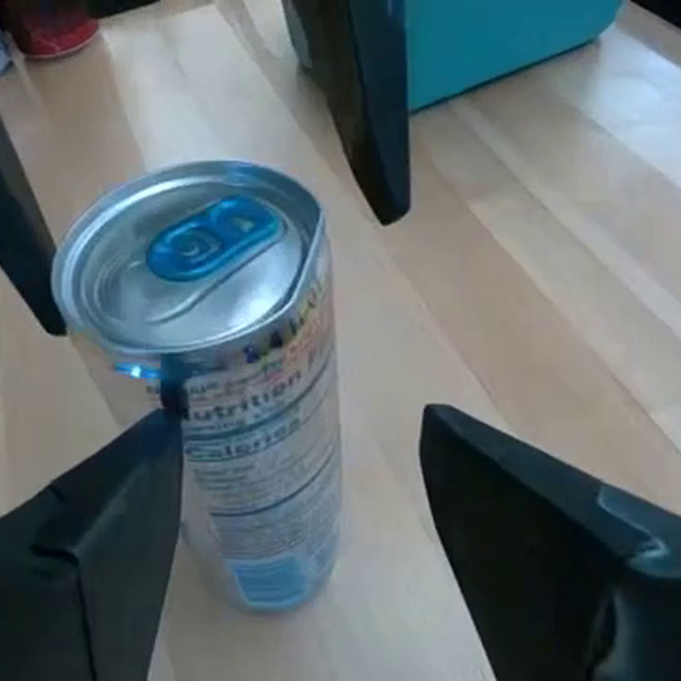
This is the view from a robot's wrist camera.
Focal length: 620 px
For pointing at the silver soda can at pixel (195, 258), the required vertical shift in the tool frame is up.
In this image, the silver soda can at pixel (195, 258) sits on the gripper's left.
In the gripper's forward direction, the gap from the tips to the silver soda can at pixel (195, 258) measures 1.6 cm.
